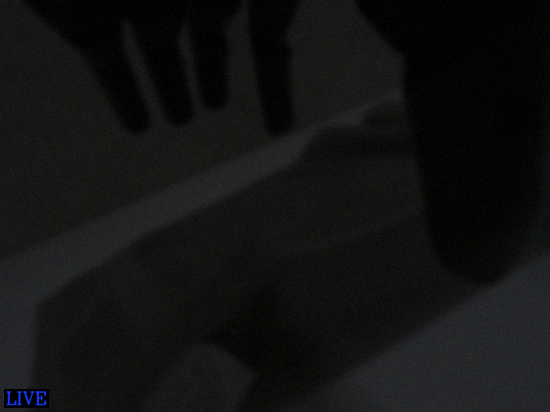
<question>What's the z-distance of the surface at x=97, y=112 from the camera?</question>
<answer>22.2 inches</answer>
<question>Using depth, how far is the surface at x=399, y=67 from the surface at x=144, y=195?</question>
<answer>27.1 inches</answer>
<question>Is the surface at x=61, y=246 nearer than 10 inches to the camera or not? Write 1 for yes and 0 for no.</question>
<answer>0</answer>
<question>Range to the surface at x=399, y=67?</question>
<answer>33.5 inches</answer>
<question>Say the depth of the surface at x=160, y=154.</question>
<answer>24.7 inches</answer>
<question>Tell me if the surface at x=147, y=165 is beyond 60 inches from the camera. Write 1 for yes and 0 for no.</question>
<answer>0</answer>
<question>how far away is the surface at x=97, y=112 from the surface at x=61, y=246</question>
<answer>9.0 inches</answer>
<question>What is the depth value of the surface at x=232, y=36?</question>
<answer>25.1 inches</answer>
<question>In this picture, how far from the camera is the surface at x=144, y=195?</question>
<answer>24.8 inches</answer>
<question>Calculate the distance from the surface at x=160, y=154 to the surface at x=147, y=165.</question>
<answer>1.2 inches</answer>
